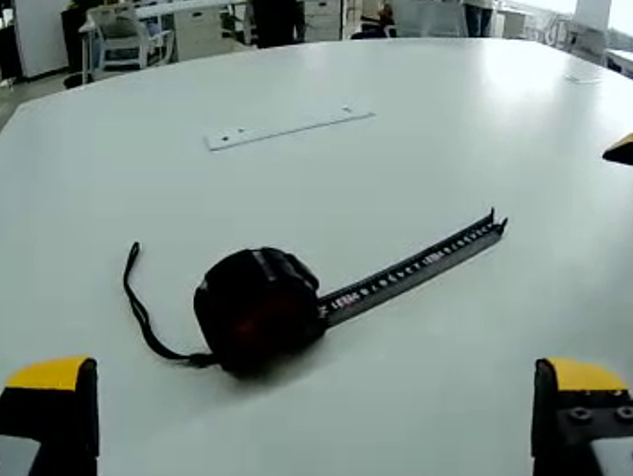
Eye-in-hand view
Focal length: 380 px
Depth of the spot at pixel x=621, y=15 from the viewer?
3131 millimeters
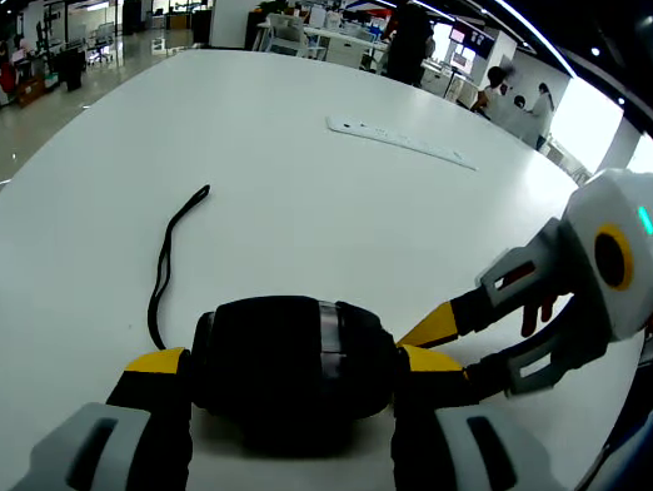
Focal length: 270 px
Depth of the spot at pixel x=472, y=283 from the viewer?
229 millimeters
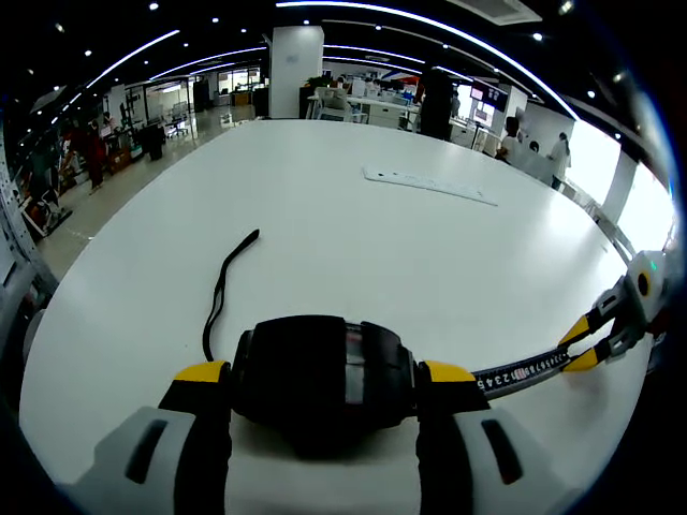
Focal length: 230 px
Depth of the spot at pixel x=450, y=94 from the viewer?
1793 millimeters
